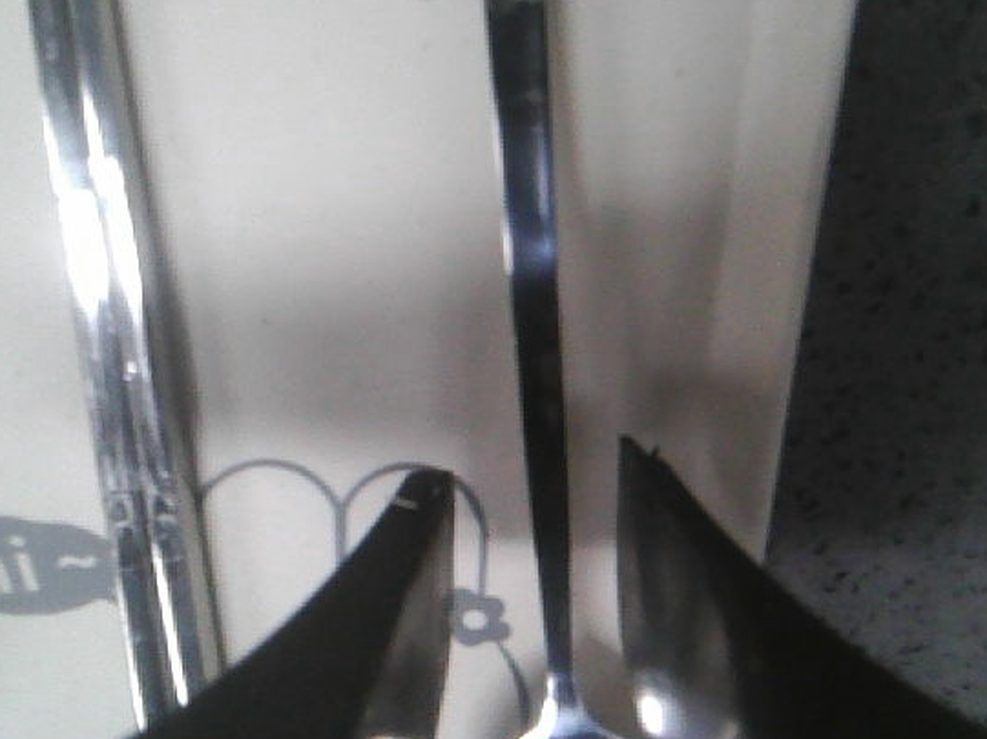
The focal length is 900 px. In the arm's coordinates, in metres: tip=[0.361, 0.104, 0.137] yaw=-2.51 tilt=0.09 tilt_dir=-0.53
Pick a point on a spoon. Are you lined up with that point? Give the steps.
Spoon: pixel (539, 384)
Spot straight below the gripper: (549, 460)
Gap right in the picture ~ -0.001 m
Gap up in the picture ~ 0.013 m
Picture right, in the arm's axes = (cos(yaw), sin(yaw)) = (cos(-2.51), sin(-2.51)) = (-0.807, -0.590)
Picture up, in the arm's axes = (-sin(yaw), cos(yaw)) = (0.590, -0.807)
Move = gap right * picture right + gap up * picture up = -0.001 * (-0.807, -0.590) + 0.013 * (0.590, -0.807) = (0.008, -0.010) m
New position = tip + move = (0.361, 0.104) + (0.008, -0.010) = (0.369, 0.094) m
Distance to move = sqrt(0.008**2 + (-0.010)**2) = 0.013 m
Lined up (within 0.02 m)? 0.013 < 0.02, so yes
